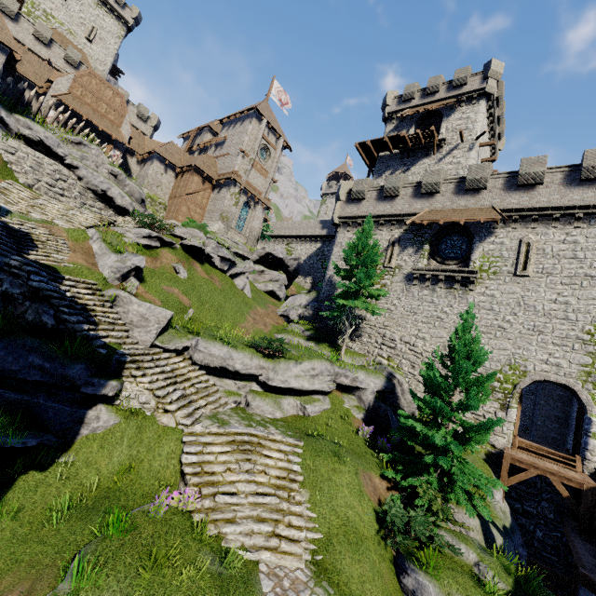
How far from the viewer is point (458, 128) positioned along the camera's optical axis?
95.9 feet

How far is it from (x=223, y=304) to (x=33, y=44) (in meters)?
41.1

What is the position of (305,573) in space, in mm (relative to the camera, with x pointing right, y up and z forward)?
(201, -6987, 7566)

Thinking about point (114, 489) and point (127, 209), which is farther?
point (127, 209)

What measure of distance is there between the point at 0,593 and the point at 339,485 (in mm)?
8139

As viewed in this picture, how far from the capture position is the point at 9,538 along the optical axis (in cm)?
639

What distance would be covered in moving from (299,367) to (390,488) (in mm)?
6062

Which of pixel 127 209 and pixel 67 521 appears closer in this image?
pixel 67 521

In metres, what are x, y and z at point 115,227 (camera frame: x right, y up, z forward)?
(-10.94, 4.20, 17.81)

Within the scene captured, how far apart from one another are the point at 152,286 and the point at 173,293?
3.99 ft

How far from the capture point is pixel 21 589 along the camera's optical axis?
17.8 ft

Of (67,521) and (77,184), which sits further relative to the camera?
(77,184)

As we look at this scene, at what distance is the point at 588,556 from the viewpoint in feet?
33.6

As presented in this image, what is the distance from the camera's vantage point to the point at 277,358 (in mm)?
14734

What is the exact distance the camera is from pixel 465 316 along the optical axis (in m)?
12.6

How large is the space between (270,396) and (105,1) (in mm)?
61648

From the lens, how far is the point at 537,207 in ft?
60.5

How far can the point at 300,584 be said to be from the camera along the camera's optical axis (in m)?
7.16

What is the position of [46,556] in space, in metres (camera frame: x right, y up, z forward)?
(-5.09, -5.22, 6.02)

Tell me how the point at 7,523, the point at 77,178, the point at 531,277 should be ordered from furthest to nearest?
the point at 77,178 > the point at 531,277 > the point at 7,523

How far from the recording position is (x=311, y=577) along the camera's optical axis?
7469mm

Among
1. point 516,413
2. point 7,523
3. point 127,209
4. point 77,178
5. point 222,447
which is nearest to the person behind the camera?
point 7,523

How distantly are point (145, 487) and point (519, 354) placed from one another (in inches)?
763
